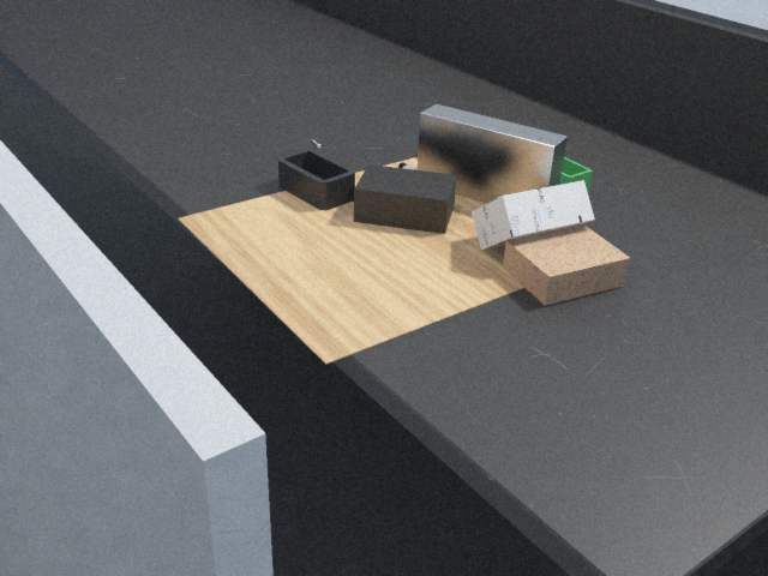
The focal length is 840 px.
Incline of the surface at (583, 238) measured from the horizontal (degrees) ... 0
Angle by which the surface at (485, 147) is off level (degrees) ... 90
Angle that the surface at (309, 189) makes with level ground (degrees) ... 90
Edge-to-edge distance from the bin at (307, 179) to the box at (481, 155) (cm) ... 9.6
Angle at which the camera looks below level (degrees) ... 32
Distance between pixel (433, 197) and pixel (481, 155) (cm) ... 11.0
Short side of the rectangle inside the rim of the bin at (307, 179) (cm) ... 4.3
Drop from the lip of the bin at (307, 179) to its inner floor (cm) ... 3.0
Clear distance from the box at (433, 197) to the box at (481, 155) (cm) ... 3.5
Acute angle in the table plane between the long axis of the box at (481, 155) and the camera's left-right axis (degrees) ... 32
